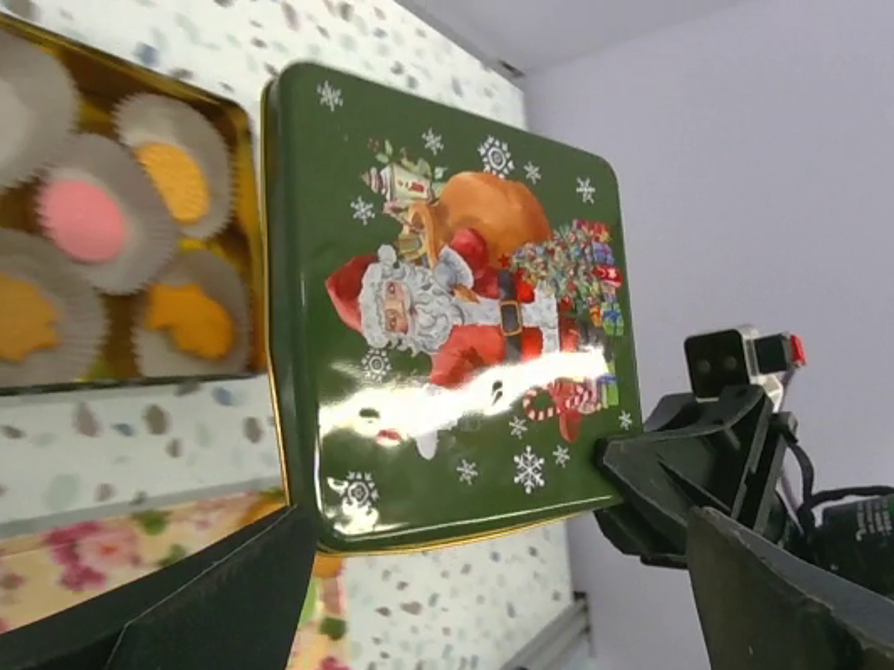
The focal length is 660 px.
How far is the white fluted paper cup in front of your fingers, counting only the direction they point?
A. 25 centimeters B. 96 centimeters C. 49 centimeters D. 187 centimeters
A

Q: lateral offset of the white fluted paper cup from the end effector's fingertips.
A. left by 21 centimeters B. right by 21 centimeters
A

